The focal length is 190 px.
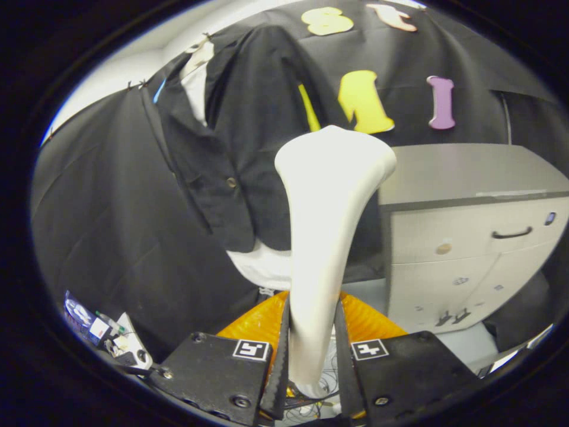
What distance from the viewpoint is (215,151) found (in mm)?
327

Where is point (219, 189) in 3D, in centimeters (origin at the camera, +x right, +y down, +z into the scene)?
(-13.4, -5.6, 37.3)

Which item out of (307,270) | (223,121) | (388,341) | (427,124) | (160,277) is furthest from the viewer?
(160,277)

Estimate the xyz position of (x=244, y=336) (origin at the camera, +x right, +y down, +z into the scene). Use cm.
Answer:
(-2.5, 7.3, 7.9)

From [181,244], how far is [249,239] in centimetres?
80.9

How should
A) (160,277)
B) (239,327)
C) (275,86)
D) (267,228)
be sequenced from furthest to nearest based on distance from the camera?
(160,277) → (267,228) → (275,86) → (239,327)

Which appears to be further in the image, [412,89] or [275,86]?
[412,89]

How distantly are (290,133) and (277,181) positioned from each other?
0.090 metres

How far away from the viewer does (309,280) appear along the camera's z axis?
0.112 m

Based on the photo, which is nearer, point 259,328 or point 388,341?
point 388,341

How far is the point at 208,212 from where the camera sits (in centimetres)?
42.6

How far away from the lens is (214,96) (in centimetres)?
26.1

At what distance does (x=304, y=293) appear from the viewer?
0.109 metres

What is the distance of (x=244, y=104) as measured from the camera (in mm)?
261

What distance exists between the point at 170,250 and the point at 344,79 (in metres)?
1.250

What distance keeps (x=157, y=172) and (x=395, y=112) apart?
3.830 feet

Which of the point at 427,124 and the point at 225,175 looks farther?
the point at 427,124

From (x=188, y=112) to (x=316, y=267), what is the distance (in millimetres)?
383

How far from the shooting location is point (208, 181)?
1.231ft

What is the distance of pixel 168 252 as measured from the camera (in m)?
0.930

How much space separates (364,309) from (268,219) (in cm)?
27.9

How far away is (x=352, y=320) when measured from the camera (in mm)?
88

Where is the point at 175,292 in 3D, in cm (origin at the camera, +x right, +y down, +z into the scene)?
(-69.8, 54.0, 93.4)
